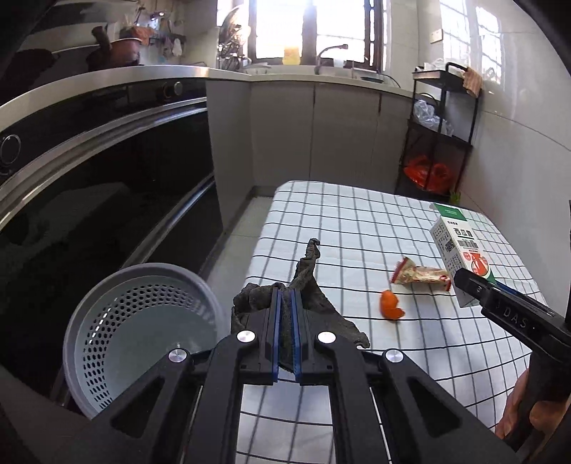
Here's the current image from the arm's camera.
Prompt: For this image, determine the depth of the surface at x=215, y=142. Report lengths in m. Leave out the unit.
Response: 0.762

Prompt: What is the depth value of the surface at x=106, y=275? Report lengths in m. Leave out the unit.
Response: 0.343

Prompt: How far off is the surface at x=441, y=376 from whoever took this picture? Report lengths in m. Leave out the unit.
Response: 0.181

Prompt: Distance, the surface at x=441, y=376 to the surface at x=248, y=175? Report lengths in m. Leave out the unit.
Response: 1.253

Prompt: Camera-to-surface at x=368, y=301 range? Report lengths in m. Leave out the unit.
Response: 0.284

Prompt: Can you tell if the surface at x=139, y=368 is more than 0.11 m away from the camera?
Response: yes

